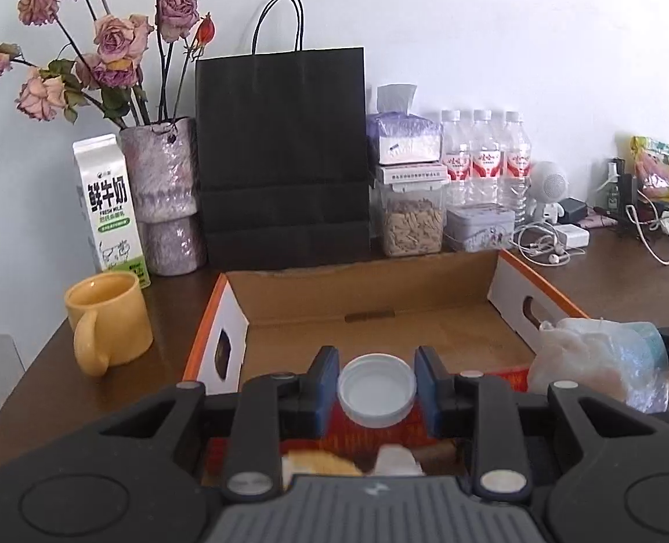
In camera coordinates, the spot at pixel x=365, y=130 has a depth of 60.1 cm.
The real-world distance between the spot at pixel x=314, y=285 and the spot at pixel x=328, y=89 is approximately 29.3 cm.
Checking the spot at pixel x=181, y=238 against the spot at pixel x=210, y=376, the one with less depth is the spot at pixel x=210, y=376.
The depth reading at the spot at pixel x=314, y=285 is 48.5 cm.
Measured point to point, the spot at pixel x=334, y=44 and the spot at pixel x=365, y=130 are 18.6 cm apart.
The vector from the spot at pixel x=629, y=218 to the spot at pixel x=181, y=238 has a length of 81.6 cm.
